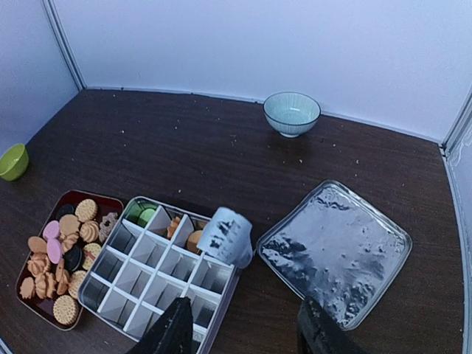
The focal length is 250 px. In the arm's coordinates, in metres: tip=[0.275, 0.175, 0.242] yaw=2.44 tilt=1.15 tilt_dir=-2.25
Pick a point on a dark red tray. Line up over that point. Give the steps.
Dark red tray: pixel (41, 307)
Going straight down, the gripper lands at: (255, 342)
Offset right in the picture ≈ -0.343 m
Offset up in the picture ≈ 0.006 m
Picture right, in the arm's axes = (cos(yaw), sin(yaw)) = (cos(2.44), sin(2.44)) = (-0.764, 0.645)
Picture up, in the arm's axes = (-sin(yaw), cos(yaw)) = (-0.645, -0.764)
Move = offset right * picture right + offset up * picture up = -0.343 * (-0.764, 0.645) + 0.006 * (-0.645, -0.764) = (0.258, -0.226) m
New position = tip + move = (0.275, 0.175) + (0.258, -0.226) = (0.533, -0.051) m
Distance to move = sqrt(0.258^2 + (-0.226)^2) = 0.343 m
Lined up before the move (within 0.02 m)? 0.343 >= 0.02, so no
